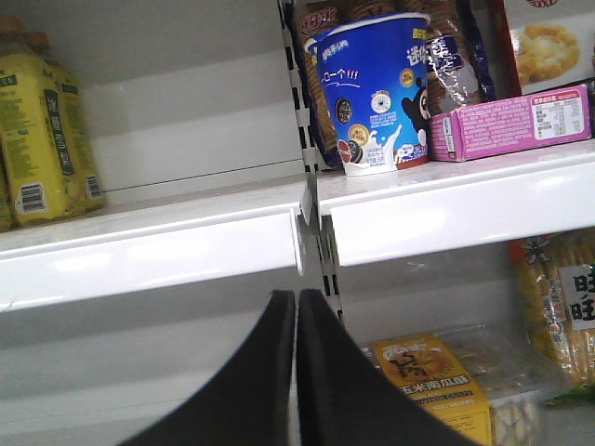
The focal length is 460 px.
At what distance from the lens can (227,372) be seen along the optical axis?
79 mm

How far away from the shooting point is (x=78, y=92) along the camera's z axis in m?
0.583

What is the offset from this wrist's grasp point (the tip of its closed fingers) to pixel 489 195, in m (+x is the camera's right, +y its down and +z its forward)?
(0.086, -0.036, 0.096)

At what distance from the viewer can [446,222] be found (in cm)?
21.5

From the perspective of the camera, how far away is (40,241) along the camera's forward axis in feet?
0.938

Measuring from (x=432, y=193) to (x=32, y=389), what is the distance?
25.90 inches

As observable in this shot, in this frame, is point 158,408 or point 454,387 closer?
point 454,387

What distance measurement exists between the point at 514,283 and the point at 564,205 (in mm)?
429

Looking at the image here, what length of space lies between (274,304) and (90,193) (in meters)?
0.508

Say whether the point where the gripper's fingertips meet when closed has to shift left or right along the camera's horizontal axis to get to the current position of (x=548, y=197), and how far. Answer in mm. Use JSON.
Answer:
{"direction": "right", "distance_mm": 111}

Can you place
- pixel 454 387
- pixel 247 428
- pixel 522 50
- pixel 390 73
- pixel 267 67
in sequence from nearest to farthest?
pixel 247 428 → pixel 390 73 → pixel 454 387 → pixel 522 50 → pixel 267 67

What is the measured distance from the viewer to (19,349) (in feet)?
2.070

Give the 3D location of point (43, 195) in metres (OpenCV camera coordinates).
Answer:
(-0.266, -0.013, 0.476)

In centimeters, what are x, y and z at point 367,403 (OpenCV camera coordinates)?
(1.0, 2.9, 7.0)

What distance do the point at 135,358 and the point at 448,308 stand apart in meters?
0.426

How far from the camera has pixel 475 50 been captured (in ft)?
1.659

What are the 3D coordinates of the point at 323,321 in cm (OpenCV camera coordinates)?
(0.4, 2.4, 9.8)

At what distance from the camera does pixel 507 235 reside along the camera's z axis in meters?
0.213

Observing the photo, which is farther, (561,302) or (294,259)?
(561,302)

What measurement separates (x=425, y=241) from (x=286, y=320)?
13.3 cm

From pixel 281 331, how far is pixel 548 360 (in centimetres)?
44.7

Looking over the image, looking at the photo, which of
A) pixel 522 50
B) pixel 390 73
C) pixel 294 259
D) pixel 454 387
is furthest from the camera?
pixel 522 50

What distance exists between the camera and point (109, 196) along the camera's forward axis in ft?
1.957

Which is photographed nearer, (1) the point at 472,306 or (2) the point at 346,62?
(2) the point at 346,62

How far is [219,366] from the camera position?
0.634 m

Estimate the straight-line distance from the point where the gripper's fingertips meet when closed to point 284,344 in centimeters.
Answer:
3.1

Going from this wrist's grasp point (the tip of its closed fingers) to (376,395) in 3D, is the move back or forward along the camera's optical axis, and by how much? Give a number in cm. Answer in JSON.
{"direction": "back", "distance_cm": 4.8}
